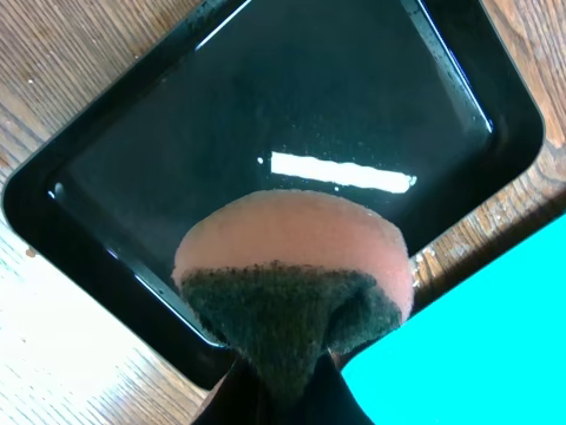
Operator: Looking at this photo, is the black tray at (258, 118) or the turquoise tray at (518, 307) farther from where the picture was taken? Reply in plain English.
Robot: Between the black tray at (258, 118) and the turquoise tray at (518, 307), the one lying at greater depth is the turquoise tray.
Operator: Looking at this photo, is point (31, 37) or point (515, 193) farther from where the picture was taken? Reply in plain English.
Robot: Between point (31, 37) and point (515, 193), the one lying at greater depth is point (515, 193).
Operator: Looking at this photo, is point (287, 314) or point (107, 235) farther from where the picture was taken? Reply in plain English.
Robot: Between point (287, 314) and point (107, 235), the one lying at greater depth is point (107, 235).
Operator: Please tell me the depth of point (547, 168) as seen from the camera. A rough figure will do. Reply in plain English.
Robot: The distance from the camera to point (547, 168) is 11 inches.
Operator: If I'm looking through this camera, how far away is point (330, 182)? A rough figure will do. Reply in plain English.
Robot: Along the camera's viewing axis, point (330, 182) is 10 inches out.
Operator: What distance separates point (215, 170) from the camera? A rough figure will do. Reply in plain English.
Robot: From the lens, point (215, 170) is about 10 inches away.
